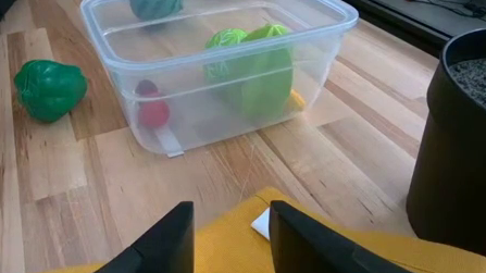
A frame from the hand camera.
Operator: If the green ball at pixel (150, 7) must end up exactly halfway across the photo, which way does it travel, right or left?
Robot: right
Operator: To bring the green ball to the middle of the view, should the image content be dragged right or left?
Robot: right
